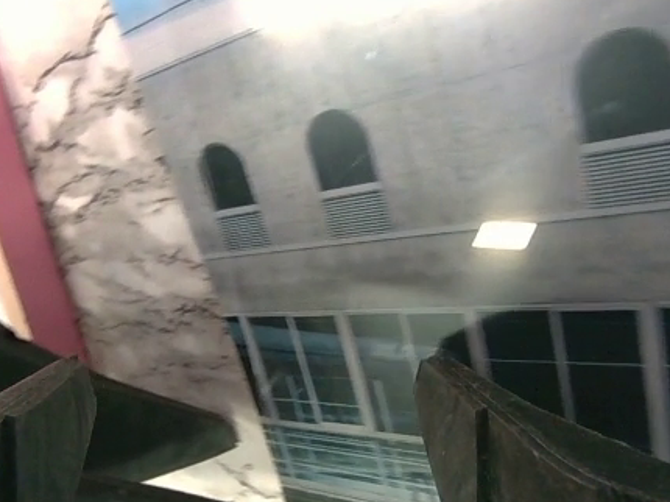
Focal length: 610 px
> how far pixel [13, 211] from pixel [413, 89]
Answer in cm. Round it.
Approximately 15 cm.
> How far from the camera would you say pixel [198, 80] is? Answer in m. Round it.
Looks like 0.15 m.
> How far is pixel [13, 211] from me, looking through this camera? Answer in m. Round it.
0.21 m.
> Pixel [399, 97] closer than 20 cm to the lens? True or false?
True.
